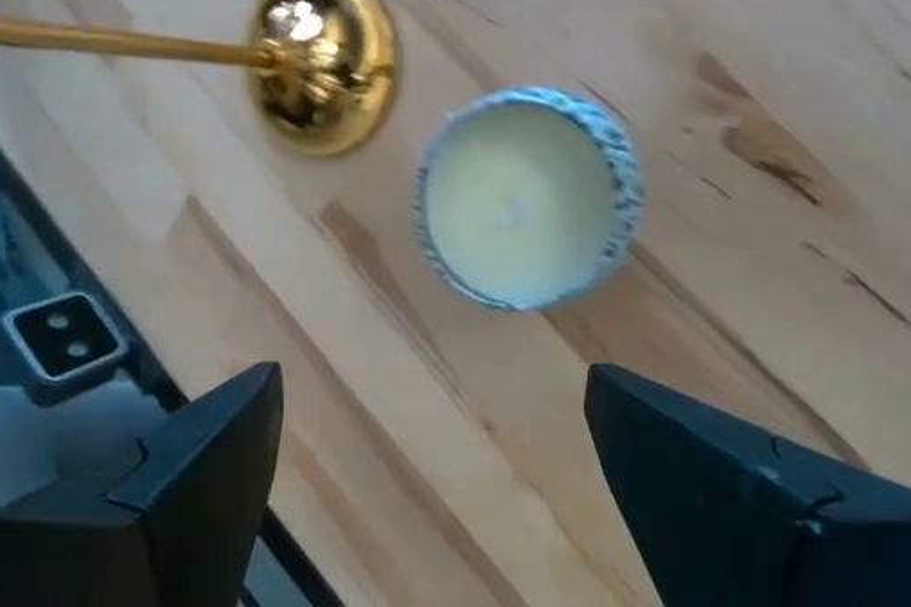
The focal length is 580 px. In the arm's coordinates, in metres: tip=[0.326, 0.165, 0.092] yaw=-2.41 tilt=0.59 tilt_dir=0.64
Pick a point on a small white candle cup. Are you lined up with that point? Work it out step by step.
Small white candle cup: pixel (529, 194)
Going straight down, the gripper lands at: (561, 291)
Gap right in the image ≈ -0.013 m
Gap up in the image ≈ 0.026 m
Image right, in the arm's axes = (cos(yaw), sin(yaw)) = (cos(-2.41), sin(-2.41)) = (-0.744, -0.668)
Image up, in the arm's axes = (-sin(yaw), cos(yaw)) = (0.668, -0.744)
Move = gap right × image right + gap up × image up = -0.013 × (-0.744, -0.668) + 0.026 × (0.668, -0.744) = (0.027, -0.011) m
Target = tip + move = (0.326, 0.165) + (0.027, -0.011) = (0.353, 0.154) m
Distance to move = √(0.027² + (-0.011)²) = 0.029 m
Lined up (within 0.02 m)? 0.029 ≥ 0.02, so no
